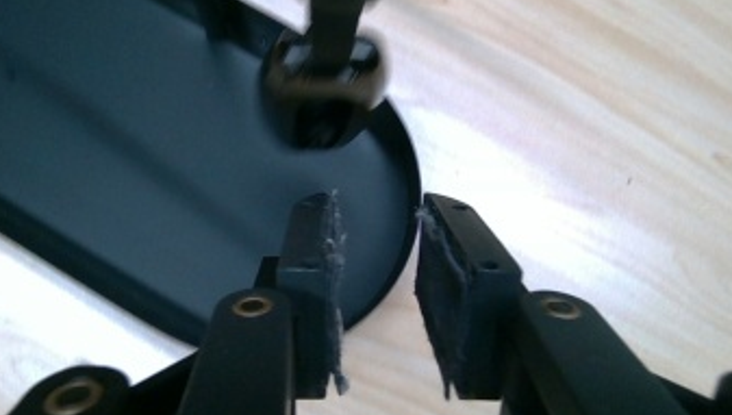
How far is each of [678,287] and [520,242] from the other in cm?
8.9

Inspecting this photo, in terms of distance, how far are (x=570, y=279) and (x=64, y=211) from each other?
26.6cm

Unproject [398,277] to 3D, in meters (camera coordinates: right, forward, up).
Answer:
(0.016, 0.236, -0.035)

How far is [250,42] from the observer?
0.255 m

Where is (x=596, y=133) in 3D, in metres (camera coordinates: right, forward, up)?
(0.128, 0.271, 0.041)

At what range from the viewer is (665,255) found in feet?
0.859

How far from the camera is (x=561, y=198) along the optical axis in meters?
0.262

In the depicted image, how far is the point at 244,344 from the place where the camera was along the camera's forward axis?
0.062 metres

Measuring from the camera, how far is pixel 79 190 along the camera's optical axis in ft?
0.776

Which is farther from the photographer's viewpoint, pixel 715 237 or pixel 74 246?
pixel 715 237

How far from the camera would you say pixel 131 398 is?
5.8 cm

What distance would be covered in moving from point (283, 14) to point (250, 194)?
0.105 meters

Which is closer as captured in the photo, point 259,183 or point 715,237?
point 259,183

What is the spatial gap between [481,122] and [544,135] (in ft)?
0.118

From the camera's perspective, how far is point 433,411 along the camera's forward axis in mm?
235

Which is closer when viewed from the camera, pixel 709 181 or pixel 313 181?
pixel 313 181

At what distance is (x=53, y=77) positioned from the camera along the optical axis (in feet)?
0.803

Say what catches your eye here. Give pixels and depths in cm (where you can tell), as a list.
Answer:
- tray (98, 120): 24.3 cm
- fob (326, 81)
